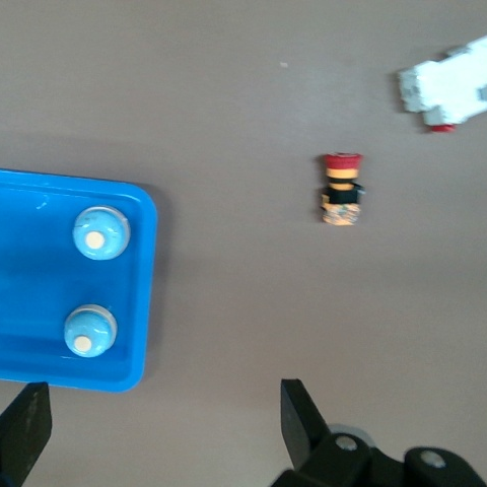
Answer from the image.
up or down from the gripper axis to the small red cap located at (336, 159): Up.
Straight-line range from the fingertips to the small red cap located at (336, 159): 0.34 metres.
